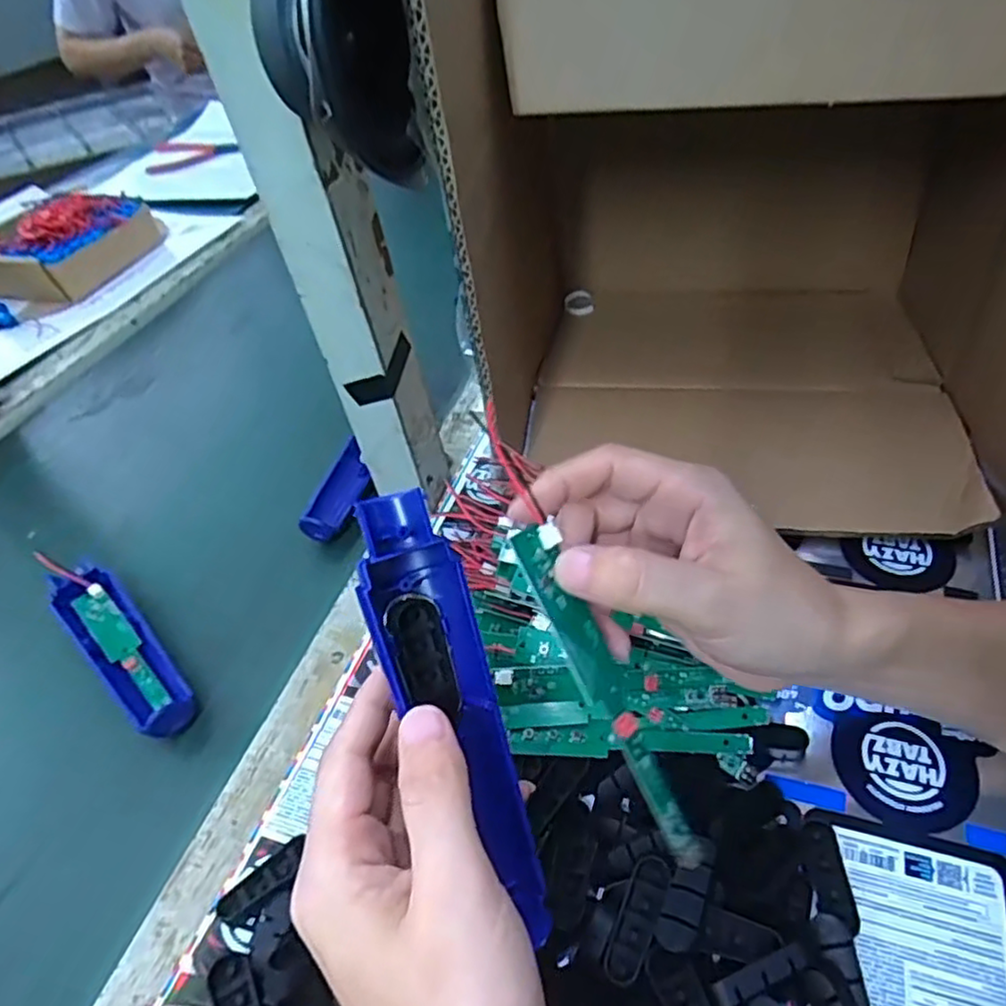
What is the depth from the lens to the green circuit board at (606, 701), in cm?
24.9
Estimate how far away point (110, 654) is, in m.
0.42
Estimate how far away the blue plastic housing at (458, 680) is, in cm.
25.2
